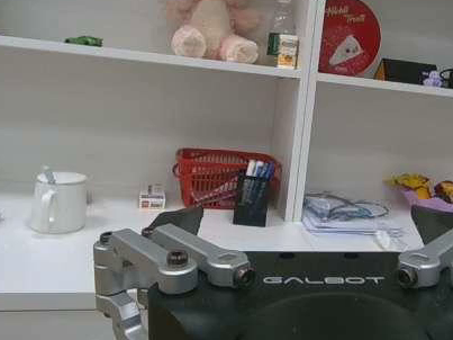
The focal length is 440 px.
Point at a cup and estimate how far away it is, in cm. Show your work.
Pixel: (61, 202)
Endpoints: (57, 172), (57, 233)
Size in pixels = 233 - 172 = 61 px
True size ≈ 11.0 cm
Distance = focal length · true size / size in pixels = 440 · 11.0 / 61 = 79.3 cm
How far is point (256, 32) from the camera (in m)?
1.105
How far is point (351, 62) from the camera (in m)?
1.186
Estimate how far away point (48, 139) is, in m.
1.100
